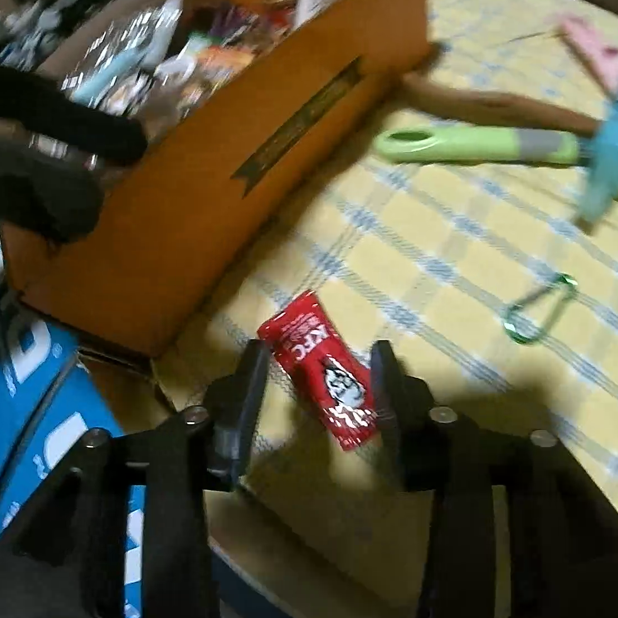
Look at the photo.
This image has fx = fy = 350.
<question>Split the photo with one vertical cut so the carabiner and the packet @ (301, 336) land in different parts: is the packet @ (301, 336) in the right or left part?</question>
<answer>left</answer>
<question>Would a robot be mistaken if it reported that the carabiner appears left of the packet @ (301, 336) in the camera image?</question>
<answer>yes</answer>
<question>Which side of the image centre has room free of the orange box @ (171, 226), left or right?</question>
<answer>right</answer>
